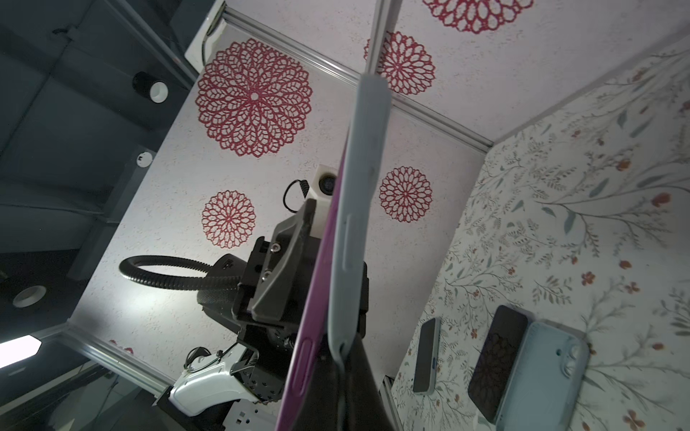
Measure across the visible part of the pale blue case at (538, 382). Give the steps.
Real size ≈ 8.0 cm
Edges: (511, 374), (577, 394)
Size in pixels = √((577 − 511)² + (394 − 374)²) = 69 px
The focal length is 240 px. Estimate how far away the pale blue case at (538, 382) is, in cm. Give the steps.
Distance from the camera = focal length × real size / size in pixels = 240 × 8.0 / 69 = 27.8 cm
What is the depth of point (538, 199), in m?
0.43
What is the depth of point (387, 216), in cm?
76.3
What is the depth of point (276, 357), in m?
0.26
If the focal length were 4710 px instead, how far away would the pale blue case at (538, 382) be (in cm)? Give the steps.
Distance from the camera = focal length × real size / size in pixels = 4710 × 8.0 / 69 = 546.1 cm
